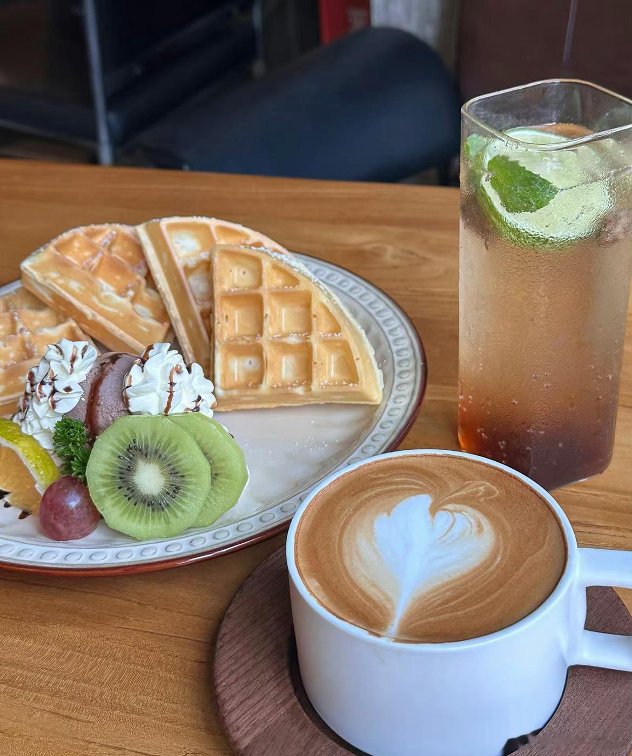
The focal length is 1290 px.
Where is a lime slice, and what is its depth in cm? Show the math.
Pixel: (540, 189)
Edges: (471, 164), (607, 211)
Apparent size = √((607 - 471)² + (211 - 164)²) = 144 px
Actual size ≈ 5.0 cm
Depth = focal length · actual size / apparent size = 1290 · 5.0 / 144 = 44.8 cm
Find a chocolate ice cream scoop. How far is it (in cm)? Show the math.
Pixel: (103, 392)
Edges: (88, 432), (120, 351)
Apparent size = √((120 - 88)² + (432 - 351)²) = 87 px
Actual size ≈ 3.5 cm
Depth = focal length · actual size / apparent size = 1290 · 3.5 / 87 = 51.9 cm
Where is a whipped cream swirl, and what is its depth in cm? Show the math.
Pixel: (54, 387)
Edges: (28, 434), (80, 341)
Apparent size = √((80 - 28)² + (434 - 341)²) = 107 px
Actual size ≈ 4.2 cm
Depth = focal length · actual size / apparent size = 1290 · 4.2 / 107 = 50.6 cm
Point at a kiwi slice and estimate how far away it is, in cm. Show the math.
Pixel: (148, 477)
Edges: (109, 427), (187, 527)
Apparent size = √((187 - 109)² + (527 - 427)²) = 127 px
Actual size ≈ 4.7 cm
Depth = focal length · actual size / apparent size = 1290 · 4.7 / 127 = 47.7 cm
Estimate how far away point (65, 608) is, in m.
0.474
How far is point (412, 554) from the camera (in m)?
0.400
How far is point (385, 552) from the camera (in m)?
0.402
